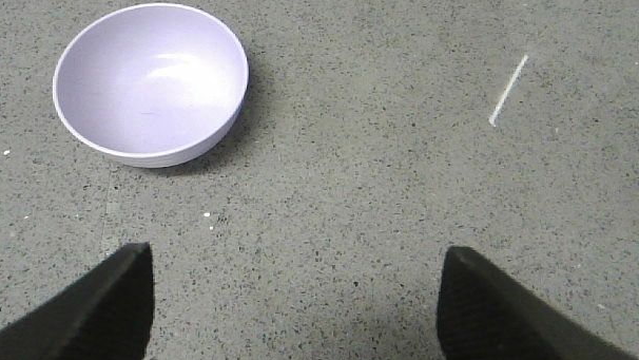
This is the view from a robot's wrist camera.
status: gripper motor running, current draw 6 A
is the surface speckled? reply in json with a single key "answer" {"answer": "yes"}
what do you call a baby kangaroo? a joey
The bowl at pixel (152, 83) within 20 inches of the fingers' ends? Yes
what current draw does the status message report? the status message reports a current draw of 6 A.
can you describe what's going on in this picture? a pale lavender bowl sits empty on a grey speckled surface, toward the upper left. there's a thin white stick-like thing or mark at the upper right, and dark blurry gripper fingers poke in from the bottom corners.
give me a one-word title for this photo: bowl
